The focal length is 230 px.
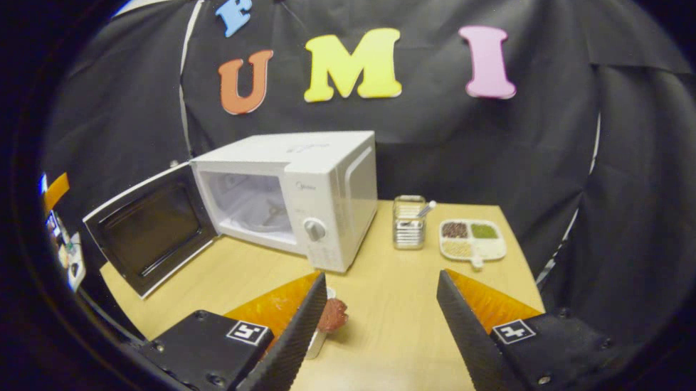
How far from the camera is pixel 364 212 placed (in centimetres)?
53.8

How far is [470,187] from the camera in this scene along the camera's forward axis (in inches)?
27.48

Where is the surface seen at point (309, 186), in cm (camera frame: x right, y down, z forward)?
(-6.3, -1.6, 36.3)

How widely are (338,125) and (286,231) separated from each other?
46.2 cm

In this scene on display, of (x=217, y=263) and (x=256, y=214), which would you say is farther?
(x=256, y=214)

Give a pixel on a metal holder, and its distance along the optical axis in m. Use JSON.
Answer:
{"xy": [408, 222], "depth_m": 0.533}

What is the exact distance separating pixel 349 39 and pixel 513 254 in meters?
0.89

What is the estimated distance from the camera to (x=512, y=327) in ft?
0.20

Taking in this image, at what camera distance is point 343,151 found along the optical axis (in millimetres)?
433

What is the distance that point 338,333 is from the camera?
1.023 feet

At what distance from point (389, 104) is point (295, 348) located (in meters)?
0.75

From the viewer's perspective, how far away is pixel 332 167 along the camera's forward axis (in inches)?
14.25

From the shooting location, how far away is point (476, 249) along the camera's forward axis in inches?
17.46

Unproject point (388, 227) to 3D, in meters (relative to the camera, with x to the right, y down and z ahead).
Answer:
(0.109, 0.100, 0.603)

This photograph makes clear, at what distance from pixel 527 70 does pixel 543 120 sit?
0.652 ft

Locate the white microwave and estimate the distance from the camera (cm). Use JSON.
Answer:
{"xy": [314, 181], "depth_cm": 35.5}

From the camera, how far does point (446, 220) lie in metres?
0.61

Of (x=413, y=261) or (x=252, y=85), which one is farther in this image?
(x=252, y=85)

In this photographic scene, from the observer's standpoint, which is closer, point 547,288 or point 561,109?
point 561,109

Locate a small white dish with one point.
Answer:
(316, 341)
